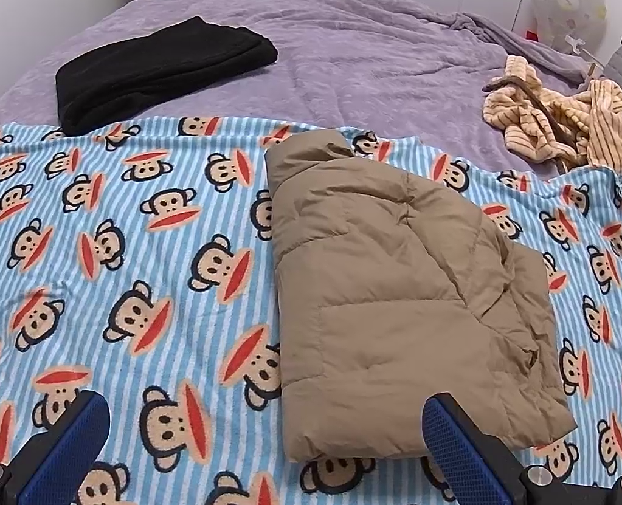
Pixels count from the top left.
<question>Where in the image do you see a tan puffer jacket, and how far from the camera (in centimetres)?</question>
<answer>x=400, y=297, 31 cm</answer>
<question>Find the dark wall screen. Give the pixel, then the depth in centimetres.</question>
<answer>I can't spot any dark wall screen.</answer>
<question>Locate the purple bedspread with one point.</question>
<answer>x=351, y=48</answer>
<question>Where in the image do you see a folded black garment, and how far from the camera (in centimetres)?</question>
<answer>x=163, y=72, 62 cm</answer>
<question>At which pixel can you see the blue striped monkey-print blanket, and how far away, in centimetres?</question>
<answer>x=78, y=261, 40 cm</answer>
